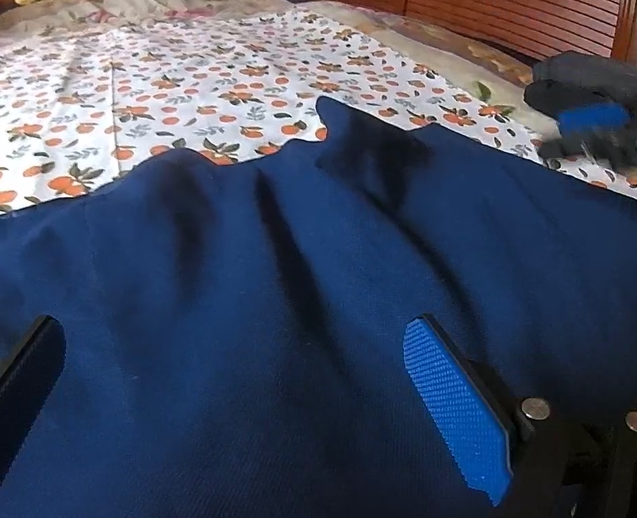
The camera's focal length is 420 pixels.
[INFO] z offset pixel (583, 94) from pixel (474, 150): 8.2 cm
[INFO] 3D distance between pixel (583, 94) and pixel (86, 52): 88.1 cm
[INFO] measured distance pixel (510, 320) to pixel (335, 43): 72.7 cm
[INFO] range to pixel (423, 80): 62.2 cm
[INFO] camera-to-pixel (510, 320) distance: 21.4 cm
